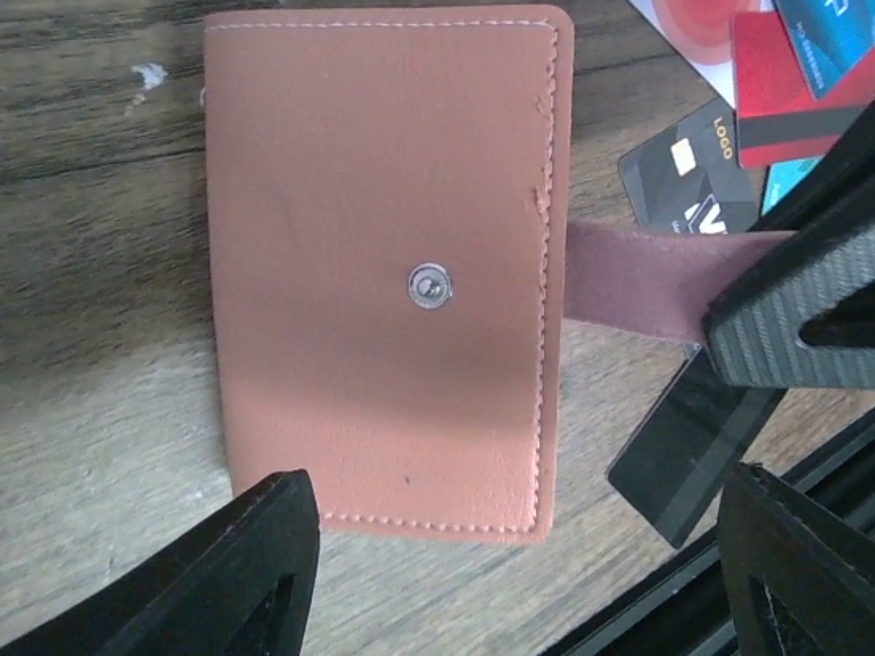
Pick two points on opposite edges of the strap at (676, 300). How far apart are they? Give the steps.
True size ≈ 2.0 cm
Edge pixels: (674, 342), (680, 235)
Size in the image = √((680 − 674)² + (342 − 235)²) = 107 px
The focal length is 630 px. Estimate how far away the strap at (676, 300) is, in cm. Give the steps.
Distance from the camera = focal length × true size / size in the image = 630 × 2.0 / 107 = 11.8 cm
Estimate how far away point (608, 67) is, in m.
0.191
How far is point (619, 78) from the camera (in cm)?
19.4
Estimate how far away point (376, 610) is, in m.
0.173
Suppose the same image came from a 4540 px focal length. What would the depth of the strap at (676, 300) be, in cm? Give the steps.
Distance from the camera = focal length × true size / size in the image = 4540 × 2.0 / 107 = 84.9 cm
